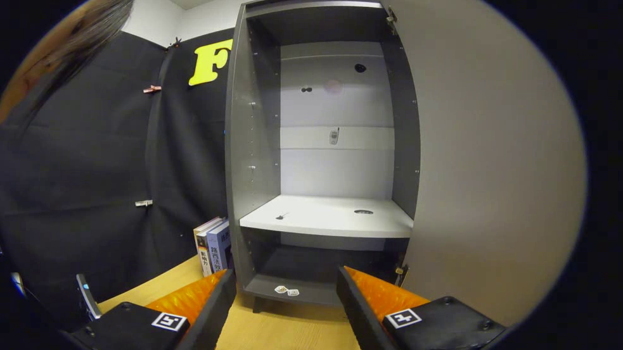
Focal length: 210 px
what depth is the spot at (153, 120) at roughly 32.0 in
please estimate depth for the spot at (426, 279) roughly 9.4 in
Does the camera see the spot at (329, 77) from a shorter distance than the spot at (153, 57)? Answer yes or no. yes
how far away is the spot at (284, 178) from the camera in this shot roughly 23.7 in
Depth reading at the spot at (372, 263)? roughly 20.2 in
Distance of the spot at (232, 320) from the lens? roughly 15.6 in
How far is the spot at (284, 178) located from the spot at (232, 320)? roughly 20.2 in
